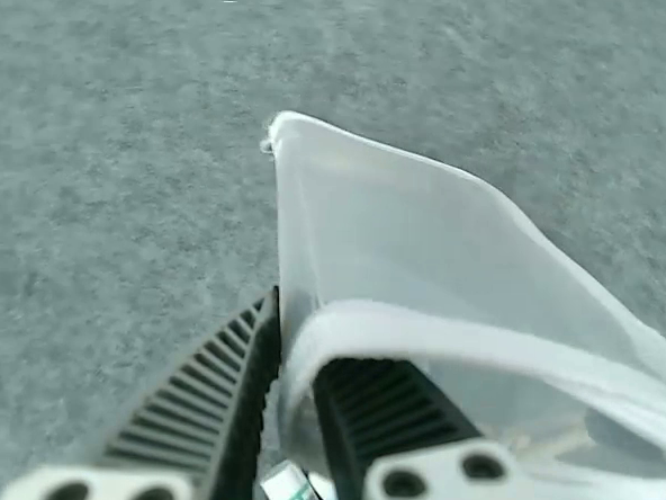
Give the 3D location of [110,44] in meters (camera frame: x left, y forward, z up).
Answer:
(0.120, 0.277, 0.111)

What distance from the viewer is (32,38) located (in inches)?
10.77

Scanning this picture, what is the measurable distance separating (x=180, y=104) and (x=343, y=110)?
8.8 cm

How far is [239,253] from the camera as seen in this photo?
0.859 ft

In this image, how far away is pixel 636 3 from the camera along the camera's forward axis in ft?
1.03

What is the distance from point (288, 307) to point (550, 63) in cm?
24.9

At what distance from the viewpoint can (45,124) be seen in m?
0.27

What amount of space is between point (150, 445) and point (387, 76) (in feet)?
0.83

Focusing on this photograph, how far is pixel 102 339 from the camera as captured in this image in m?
0.25

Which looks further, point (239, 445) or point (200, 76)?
point (200, 76)

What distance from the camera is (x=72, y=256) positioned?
25.4 cm

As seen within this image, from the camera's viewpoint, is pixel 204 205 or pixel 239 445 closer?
pixel 239 445

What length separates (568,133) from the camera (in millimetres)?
293

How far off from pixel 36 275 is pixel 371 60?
0.21 meters

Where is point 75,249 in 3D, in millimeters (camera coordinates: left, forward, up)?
(128, 254, 0)

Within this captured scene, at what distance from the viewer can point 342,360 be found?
10.6 centimetres

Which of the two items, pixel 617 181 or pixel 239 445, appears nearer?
pixel 239 445
